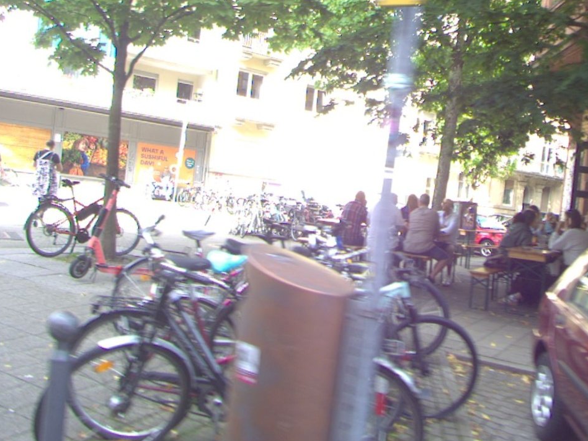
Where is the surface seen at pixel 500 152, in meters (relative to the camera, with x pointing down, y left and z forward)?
(-1.12, -3.57, 10.24)

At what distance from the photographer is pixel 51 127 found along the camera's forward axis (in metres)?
26.8

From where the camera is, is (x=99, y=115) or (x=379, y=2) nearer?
(x=379, y=2)

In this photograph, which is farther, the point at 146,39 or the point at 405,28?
the point at 146,39

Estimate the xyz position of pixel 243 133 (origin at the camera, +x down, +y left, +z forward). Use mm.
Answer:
(-4262, 2460, 31161)

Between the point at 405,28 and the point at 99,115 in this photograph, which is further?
the point at 99,115

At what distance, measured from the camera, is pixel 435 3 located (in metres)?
1.62

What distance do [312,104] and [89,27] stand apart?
28.4m

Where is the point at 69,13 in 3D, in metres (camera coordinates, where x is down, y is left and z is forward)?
(-2.57, 2.86, 8.19)

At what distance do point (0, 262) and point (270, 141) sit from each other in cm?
2453

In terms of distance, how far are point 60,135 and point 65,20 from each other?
63.2 ft

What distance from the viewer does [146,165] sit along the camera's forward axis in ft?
94.6

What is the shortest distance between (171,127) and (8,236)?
63.1ft

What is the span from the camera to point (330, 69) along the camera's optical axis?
9103mm

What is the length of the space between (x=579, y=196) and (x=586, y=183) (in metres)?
0.87

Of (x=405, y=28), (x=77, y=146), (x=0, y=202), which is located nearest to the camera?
(x=405, y=28)

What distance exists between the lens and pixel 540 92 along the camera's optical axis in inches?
227

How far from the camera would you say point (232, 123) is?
30357 millimetres

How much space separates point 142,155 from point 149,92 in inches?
111

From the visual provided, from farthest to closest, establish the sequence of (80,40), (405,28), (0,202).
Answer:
(0,202), (80,40), (405,28)

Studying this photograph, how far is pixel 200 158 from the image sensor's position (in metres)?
30.1

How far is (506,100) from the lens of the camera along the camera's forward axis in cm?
562

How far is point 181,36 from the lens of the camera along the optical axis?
8590mm
